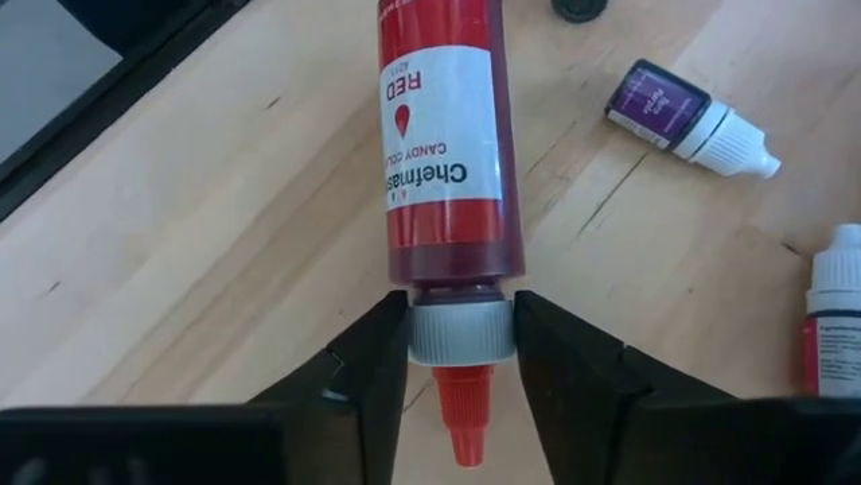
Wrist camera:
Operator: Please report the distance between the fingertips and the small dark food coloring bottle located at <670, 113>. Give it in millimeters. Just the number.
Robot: 80
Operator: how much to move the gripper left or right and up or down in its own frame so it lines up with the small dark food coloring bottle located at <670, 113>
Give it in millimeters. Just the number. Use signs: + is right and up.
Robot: [57, 47]
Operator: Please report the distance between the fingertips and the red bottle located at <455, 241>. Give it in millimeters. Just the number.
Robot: 24
